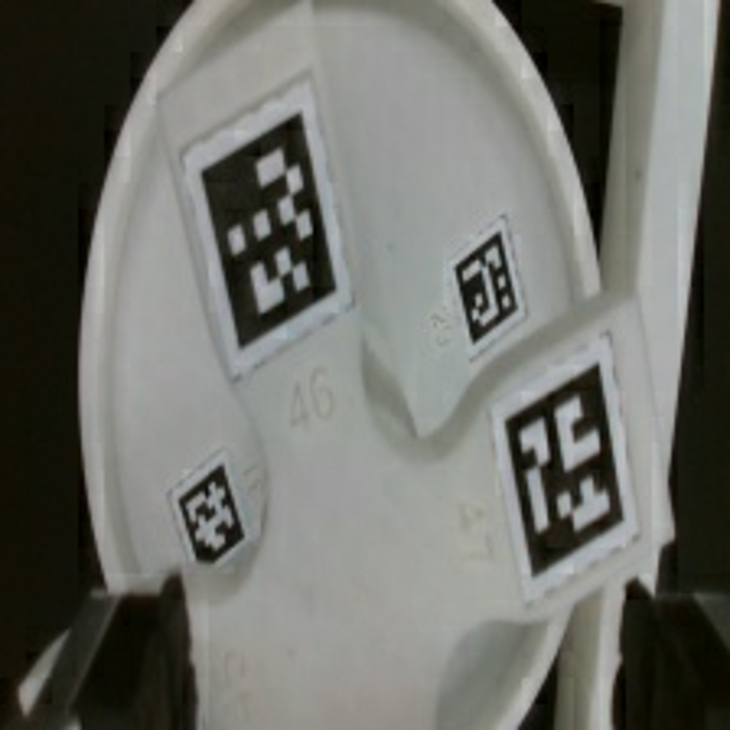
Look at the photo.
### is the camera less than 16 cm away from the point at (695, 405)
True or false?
False

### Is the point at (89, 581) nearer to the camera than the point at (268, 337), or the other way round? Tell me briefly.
Looks like the point at (268, 337).

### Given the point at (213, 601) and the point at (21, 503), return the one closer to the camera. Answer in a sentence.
The closer one is the point at (213, 601).

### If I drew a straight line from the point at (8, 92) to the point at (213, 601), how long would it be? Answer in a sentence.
The distance is about 17 cm.

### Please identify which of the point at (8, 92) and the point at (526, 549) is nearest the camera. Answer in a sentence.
The point at (526, 549) is closest.

